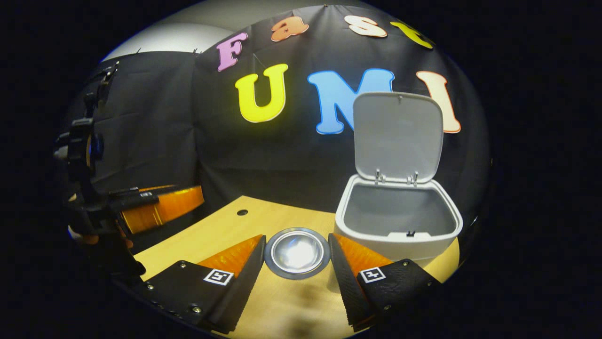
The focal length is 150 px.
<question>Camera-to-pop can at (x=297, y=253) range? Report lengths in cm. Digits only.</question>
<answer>11.4</answer>
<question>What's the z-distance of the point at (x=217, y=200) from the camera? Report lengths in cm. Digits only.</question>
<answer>89.5</answer>
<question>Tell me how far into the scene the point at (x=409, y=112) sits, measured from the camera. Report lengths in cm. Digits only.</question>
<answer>19.0</answer>
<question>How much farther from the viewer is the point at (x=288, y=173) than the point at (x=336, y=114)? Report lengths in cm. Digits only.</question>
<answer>16.1</answer>
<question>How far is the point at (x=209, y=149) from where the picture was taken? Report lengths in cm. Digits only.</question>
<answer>74.0</answer>
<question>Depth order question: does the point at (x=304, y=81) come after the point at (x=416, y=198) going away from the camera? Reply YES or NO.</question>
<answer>YES.</answer>
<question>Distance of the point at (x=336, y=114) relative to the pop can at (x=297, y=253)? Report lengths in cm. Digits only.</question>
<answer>52.3</answer>
